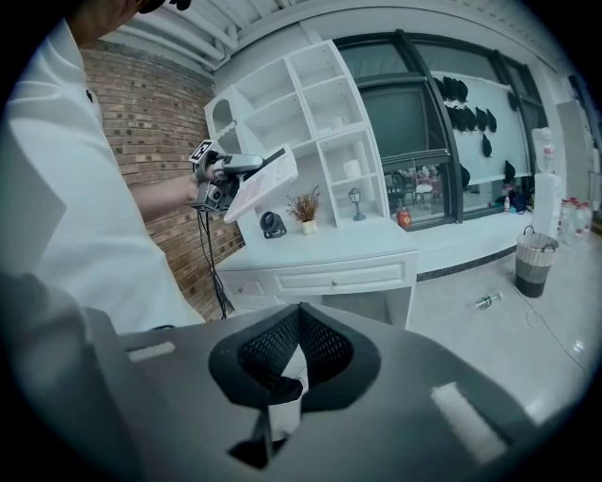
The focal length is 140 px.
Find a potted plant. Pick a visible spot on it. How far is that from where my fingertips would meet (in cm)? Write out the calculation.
Where the fingertips would meet: at (292, 303), depth ≈ 10.7 cm
Potted plant: at (304, 206), depth ≈ 79.3 cm
Ahead = object depth - fingertip depth = 79.3 - 10.7 = 68.6 cm
Right of the fingertips ≈ 2.6 cm
Down from the fingertips ≈ -22.6 cm
Total distance = √(ahead² + right² + down²) = √(68.6² + 2.6² + (-22.6)²) = 72.3 cm
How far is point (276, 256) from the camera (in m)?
0.676
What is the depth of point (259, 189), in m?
0.169
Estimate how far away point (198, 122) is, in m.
0.826
